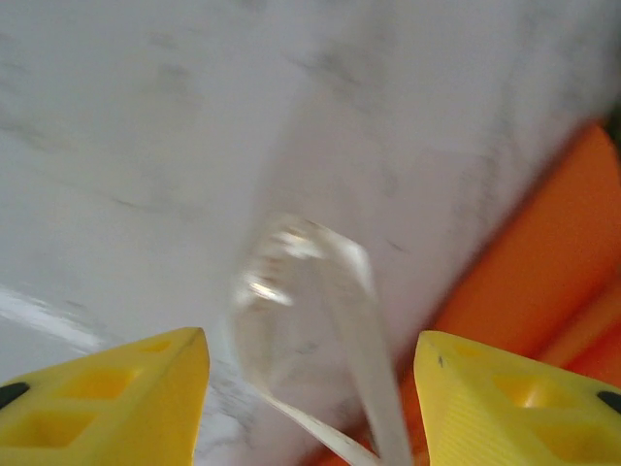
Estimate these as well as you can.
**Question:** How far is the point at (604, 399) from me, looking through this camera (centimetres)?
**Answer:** Looks like 6.3 cm.

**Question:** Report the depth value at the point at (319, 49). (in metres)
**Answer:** It's roughly 0.121 m from the lens.

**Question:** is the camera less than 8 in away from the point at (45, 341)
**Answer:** yes

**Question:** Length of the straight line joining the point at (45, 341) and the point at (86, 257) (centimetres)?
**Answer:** Best guess: 3.3 cm.

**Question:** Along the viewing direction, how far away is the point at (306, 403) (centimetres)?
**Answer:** Its depth is about 23.2 cm.

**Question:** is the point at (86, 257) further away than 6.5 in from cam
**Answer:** no

